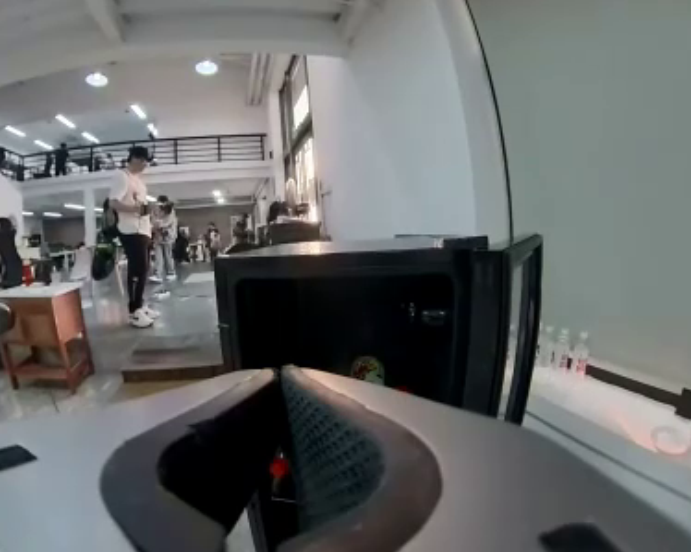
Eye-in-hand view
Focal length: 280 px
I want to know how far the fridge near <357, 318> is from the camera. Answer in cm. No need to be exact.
About 74 cm
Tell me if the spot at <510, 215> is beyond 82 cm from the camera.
Yes
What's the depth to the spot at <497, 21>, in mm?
About 1110 mm
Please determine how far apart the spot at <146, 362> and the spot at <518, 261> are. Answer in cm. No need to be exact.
About 251 cm
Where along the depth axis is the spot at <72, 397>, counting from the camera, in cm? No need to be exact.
About 145 cm
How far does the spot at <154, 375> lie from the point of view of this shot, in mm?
About 1838 mm
